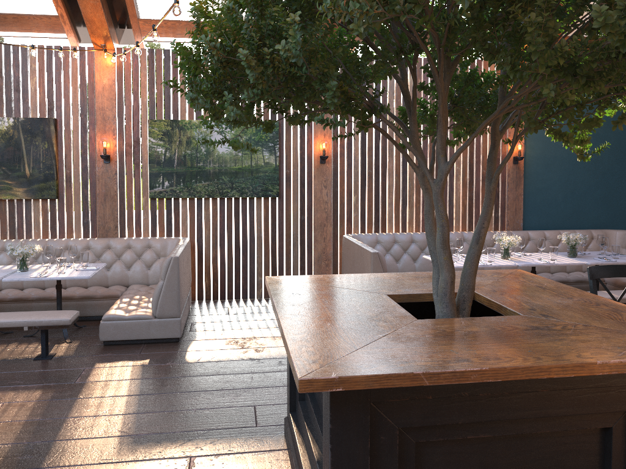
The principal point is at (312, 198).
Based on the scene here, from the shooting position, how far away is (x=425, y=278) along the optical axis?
11.3ft

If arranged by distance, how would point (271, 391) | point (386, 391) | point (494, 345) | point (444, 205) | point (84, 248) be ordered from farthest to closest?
point (84, 248) → point (271, 391) → point (444, 205) → point (494, 345) → point (386, 391)

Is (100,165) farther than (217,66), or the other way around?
(100,165)

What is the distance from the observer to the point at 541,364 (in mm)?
1895

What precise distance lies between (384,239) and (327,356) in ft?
17.2

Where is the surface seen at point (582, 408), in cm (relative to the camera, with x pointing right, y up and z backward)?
(105, -82, -211)

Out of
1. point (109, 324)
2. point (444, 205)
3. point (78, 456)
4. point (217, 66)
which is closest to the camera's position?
point (217, 66)

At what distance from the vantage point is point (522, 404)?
2072mm

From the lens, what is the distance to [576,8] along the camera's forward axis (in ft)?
6.34

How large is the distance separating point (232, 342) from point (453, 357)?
368 centimetres

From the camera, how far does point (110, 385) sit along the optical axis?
13.9 feet

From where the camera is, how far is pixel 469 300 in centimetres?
274

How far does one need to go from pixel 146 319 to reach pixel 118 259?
1647mm

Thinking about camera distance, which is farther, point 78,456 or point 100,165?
point 100,165

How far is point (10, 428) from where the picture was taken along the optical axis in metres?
3.54

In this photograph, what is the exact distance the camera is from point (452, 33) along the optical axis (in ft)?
7.17

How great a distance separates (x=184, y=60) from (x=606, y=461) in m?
2.55

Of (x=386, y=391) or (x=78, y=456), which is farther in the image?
(x=78, y=456)

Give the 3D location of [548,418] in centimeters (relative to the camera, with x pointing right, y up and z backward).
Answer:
(93, -87, -214)

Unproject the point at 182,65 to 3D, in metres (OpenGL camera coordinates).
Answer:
(-0.68, 0.69, -2.82)

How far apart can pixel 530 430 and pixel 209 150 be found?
17.9 feet

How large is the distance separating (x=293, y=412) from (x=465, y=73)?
247 centimetres

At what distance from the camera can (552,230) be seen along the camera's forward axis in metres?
7.61
